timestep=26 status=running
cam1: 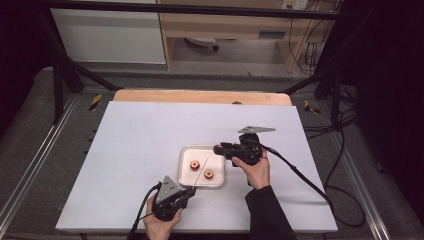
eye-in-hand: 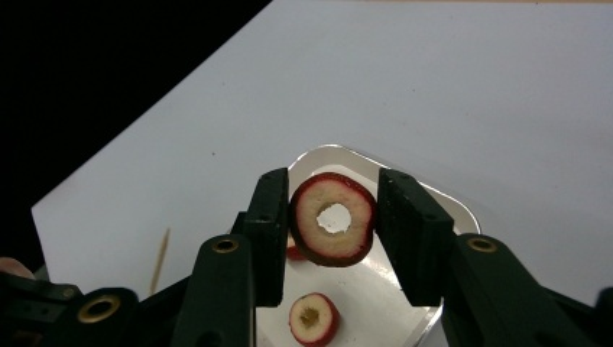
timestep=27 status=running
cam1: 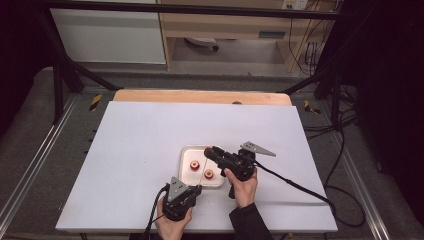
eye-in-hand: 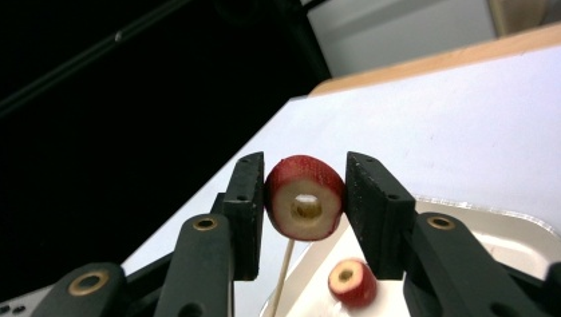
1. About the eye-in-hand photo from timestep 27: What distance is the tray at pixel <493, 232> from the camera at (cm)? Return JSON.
{"estimate_cm": 17.7}
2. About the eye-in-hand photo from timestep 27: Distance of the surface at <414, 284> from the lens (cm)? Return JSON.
{"estimate_cm": 6.8}
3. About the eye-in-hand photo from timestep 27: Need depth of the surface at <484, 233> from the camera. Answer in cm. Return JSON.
{"estimate_cm": 18.1}
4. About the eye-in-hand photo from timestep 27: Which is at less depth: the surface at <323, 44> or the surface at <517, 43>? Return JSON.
{"estimate": "surface at <517, 43>"}
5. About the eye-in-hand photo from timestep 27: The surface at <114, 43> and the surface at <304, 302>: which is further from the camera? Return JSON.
{"estimate": "surface at <114, 43>"}
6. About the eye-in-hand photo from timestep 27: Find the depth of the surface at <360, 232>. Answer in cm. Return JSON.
{"estimate_cm": 8.6}
